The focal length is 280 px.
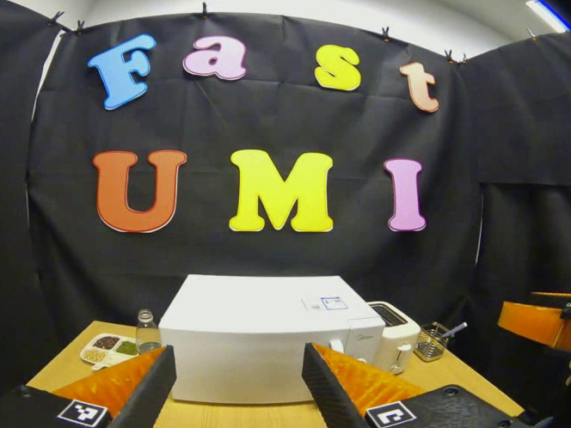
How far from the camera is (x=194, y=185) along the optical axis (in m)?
0.787

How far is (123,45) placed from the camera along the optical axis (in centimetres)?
68.1

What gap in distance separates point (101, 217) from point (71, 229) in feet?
0.369

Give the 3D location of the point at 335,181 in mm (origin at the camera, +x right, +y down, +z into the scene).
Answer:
(167, -121, 893)

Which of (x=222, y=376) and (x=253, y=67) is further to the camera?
(x=253, y=67)

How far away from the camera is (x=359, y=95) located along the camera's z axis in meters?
0.904

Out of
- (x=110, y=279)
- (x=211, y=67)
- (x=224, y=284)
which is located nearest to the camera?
(x=224, y=284)

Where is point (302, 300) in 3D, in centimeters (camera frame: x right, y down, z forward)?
(3.6, 18.8, 50.5)

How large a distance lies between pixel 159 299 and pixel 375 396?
2.662 ft

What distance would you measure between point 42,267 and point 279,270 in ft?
2.609

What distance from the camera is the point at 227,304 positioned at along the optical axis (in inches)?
18.21

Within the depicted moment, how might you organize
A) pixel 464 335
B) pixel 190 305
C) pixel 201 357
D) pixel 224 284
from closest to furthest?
pixel 201 357
pixel 190 305
pixel 224 284
pixel 464 335

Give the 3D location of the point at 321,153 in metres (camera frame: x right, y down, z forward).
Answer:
(0.121, -0.226, 0.883)

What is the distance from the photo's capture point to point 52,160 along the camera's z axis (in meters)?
0.629

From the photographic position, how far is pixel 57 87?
0.612m

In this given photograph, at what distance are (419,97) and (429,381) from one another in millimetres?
1078

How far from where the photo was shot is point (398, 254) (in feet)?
3.054

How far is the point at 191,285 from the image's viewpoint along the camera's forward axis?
21.17 inches

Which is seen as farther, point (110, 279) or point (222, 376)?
point (110, 279)

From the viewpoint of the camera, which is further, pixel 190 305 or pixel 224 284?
pixel 224 284

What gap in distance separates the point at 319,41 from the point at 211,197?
78.9 centimetres

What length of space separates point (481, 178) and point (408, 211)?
16.91 inches

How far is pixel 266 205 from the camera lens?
0.842 meters
